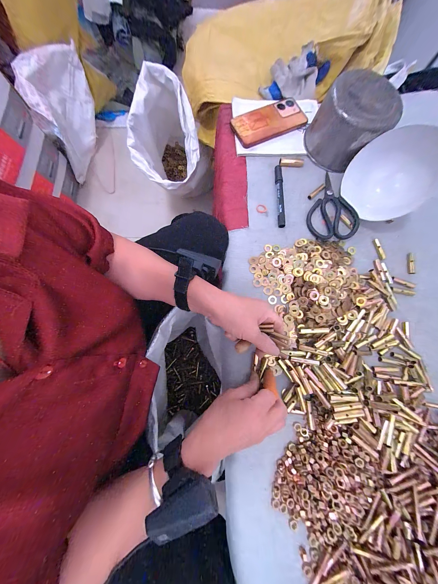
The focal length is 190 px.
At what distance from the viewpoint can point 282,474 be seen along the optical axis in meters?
0.29

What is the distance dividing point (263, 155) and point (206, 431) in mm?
508

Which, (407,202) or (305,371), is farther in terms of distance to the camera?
(407,202)

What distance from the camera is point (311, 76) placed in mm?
501

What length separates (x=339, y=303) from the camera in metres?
0.33

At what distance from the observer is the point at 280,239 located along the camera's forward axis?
37.6 cm

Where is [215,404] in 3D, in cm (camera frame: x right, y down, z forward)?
(-0.4, 15.9, 27.2)

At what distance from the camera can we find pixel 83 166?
0.80 metres

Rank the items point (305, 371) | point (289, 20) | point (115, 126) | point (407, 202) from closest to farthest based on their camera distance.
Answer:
point (305, 371)
point (407, 202)
point (289, 20)
point (115, 126)

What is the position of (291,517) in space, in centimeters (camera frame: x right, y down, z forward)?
(10.7, 33.4, 28.5)

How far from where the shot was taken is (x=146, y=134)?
572mm

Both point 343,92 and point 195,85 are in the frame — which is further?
point 195,85

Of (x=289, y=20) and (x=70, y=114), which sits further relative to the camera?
(x=70, y=114)

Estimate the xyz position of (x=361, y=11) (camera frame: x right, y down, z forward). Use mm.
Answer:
(376, -739, 507)

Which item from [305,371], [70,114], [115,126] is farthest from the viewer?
[115,126]

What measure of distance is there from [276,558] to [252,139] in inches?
28.17

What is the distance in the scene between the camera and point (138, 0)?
0.62 m

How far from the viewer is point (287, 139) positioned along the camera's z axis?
41.3cm

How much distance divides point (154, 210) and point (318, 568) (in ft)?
3.37

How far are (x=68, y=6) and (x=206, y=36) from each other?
415 millimetres

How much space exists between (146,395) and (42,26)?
1.08 meters

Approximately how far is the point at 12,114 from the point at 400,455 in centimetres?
114.8

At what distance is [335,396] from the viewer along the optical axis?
0.29 m
